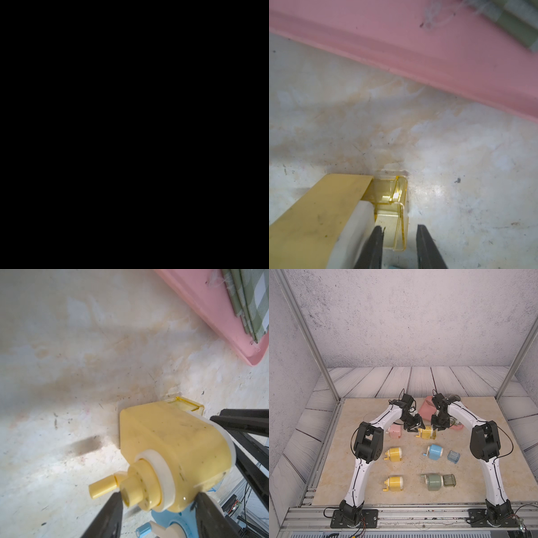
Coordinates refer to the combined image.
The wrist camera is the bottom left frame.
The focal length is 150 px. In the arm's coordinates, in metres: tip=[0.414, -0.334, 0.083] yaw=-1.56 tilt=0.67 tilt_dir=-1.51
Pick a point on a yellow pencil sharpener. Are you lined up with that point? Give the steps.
Yellow pencil sharpener: pixel (174, 453)
Spot straight below the gripper: (152, 493)
Error right in the image ≈ 0.013 m
Error up in the image ≈ 0.026 m
Image right, in the arm's axes = (cos(yaw), sin(yaw)) = (cos(-1.56), sin(-1.56)) = (0.011, -1.000)
Image up, in the arm's axes = (-sin(yaw), cos(yaw)) = (1.000, 0.011)
Move = error right · image right + error up · image up = 0.013 · (0.011, -1.000) + 0.026 · (1.000, 0.011) = (0.026, -0.013) m
Goal = tip + move = (0.414, -0.334) + (0.026, -0.013) = (0.440, -0.347) m
Distance to move = √(0.026² + (-0.013)²) = 0.029 m
Lined up (within 0.02 m)? 0.029 ≥ 0.02, so no
